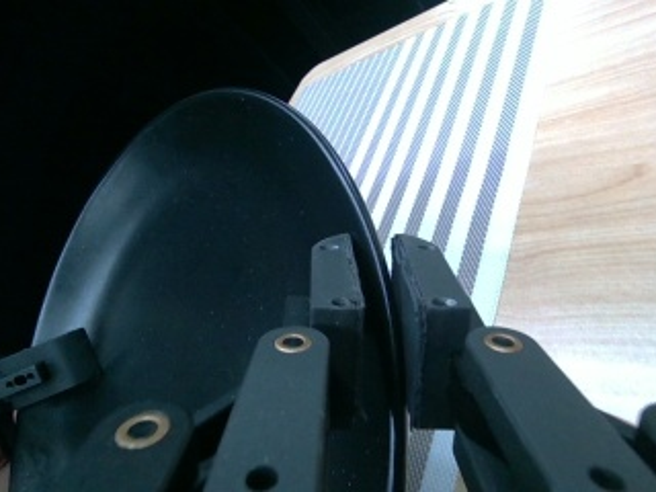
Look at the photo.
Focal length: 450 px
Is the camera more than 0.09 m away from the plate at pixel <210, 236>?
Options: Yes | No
Yes
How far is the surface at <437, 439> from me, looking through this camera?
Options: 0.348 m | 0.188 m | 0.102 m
0.188 m
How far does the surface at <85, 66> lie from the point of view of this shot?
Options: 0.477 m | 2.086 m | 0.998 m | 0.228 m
0.998 m
